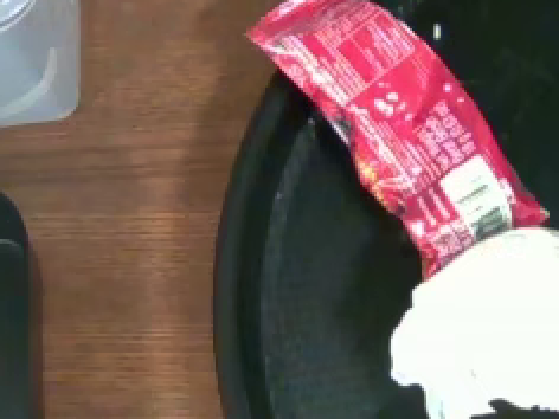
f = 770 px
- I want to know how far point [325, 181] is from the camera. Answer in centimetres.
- 29.8 centimetres or so.
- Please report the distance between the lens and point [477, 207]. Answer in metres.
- Roughly 0.271 metres from the viewpoint.
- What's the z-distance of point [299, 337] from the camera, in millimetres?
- Approximately 279 millimetres.
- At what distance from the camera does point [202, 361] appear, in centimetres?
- Point [202, 361] sits about 28.0 centimetres away.
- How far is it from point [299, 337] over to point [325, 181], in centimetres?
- Roughly 6.1 centimetres.
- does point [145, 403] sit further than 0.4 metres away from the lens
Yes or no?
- no
